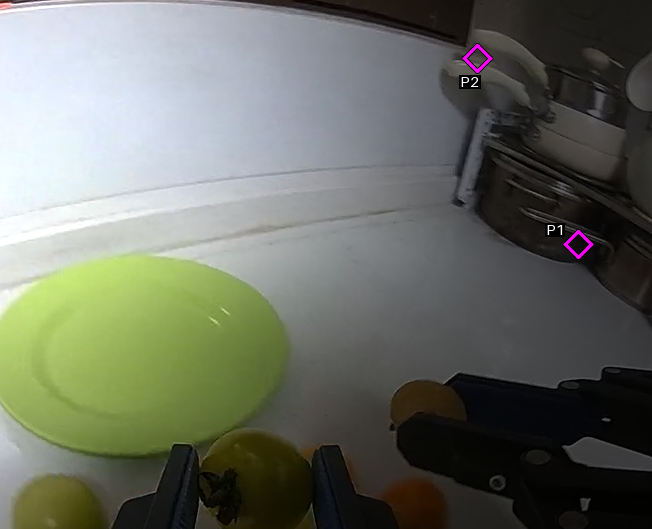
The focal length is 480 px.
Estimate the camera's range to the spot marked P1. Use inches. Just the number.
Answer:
26
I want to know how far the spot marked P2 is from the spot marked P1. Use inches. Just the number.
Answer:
12
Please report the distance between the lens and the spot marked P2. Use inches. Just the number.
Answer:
26
